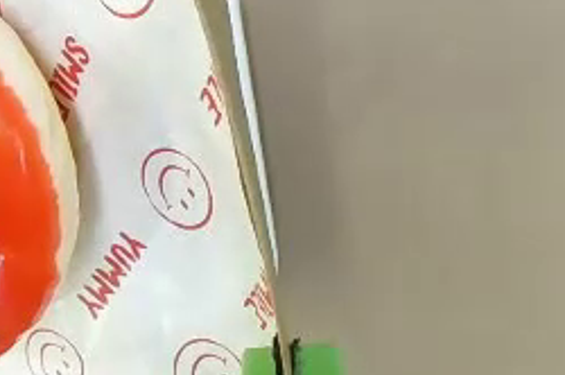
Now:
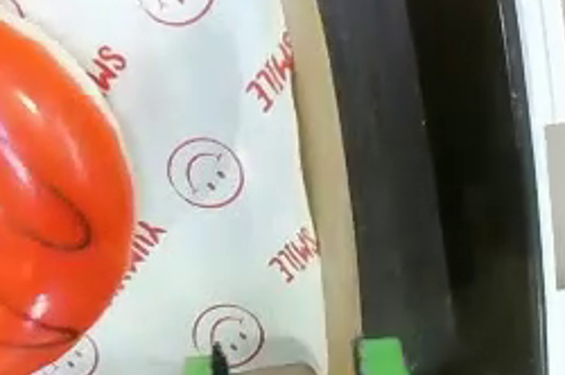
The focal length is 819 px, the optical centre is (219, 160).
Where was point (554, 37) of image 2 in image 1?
out of view
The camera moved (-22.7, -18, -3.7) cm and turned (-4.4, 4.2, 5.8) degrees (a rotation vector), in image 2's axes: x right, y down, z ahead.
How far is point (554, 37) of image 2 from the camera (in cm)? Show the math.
Match in image 1: out of view, so can't triangulate
Estimated depth ≈ 36.4 cm
